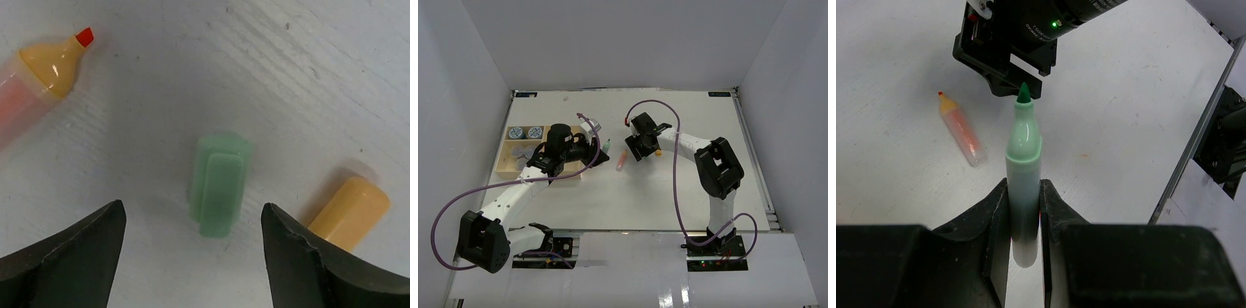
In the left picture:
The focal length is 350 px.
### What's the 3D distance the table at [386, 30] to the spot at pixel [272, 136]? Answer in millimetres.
About 63 millimetres, straight-line.

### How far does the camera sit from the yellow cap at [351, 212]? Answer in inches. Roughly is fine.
6 inches or so.

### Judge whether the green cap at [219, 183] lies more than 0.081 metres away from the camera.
Yes.

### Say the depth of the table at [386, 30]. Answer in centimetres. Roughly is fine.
The depth is 15 centimetres.

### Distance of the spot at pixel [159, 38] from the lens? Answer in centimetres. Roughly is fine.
Roughly 14 centimetres.

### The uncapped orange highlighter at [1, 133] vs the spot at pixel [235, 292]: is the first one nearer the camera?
Yes.

